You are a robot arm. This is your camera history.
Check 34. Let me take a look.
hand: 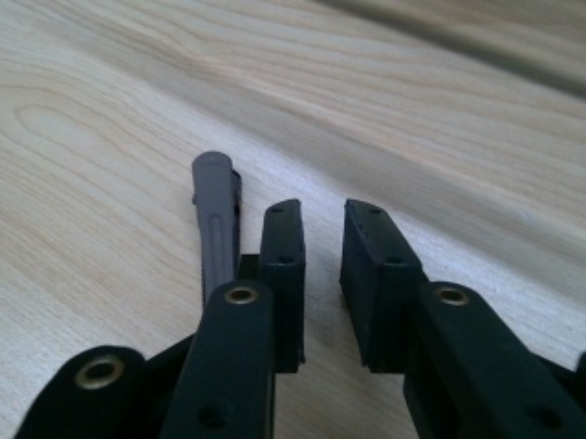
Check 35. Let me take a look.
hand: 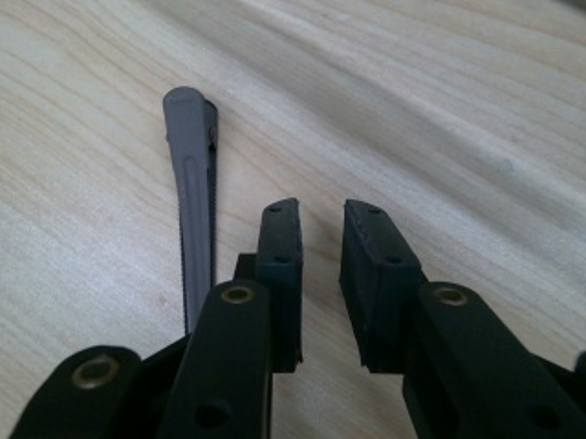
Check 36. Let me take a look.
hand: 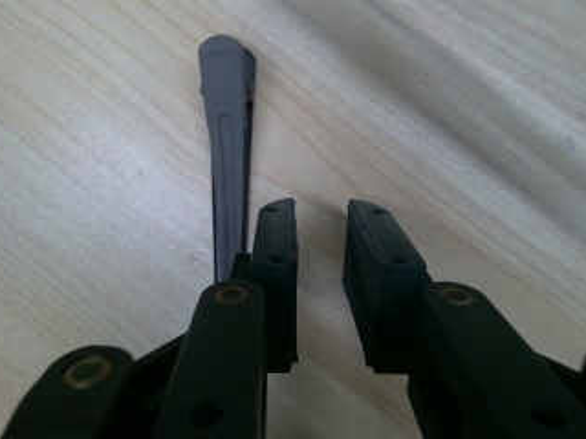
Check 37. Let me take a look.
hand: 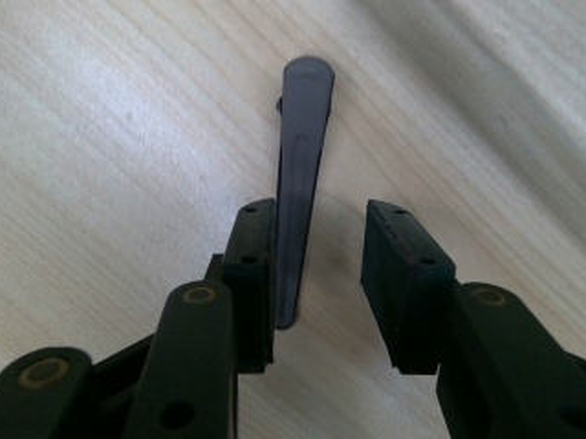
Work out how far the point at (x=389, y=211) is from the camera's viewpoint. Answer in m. Approx. 0.094 meters.
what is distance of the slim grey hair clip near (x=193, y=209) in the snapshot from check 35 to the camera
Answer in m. Approx. 0.117 meters.
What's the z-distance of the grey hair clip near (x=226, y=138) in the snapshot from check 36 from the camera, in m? Approx. 0.108 meters.
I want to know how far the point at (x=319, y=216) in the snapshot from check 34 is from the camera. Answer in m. Approx. 0.123 meters.
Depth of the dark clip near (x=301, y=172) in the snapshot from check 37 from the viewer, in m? Approx. 0.109 meters.
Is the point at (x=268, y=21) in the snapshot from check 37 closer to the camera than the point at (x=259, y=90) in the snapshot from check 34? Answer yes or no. Yes.
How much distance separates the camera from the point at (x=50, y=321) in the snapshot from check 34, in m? Approx. 0.114 meters.
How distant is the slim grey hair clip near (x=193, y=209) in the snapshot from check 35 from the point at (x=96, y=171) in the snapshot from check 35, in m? Approx. 0.036 meters.
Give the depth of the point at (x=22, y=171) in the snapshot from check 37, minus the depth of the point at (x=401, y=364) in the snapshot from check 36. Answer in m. 0.041 meters.
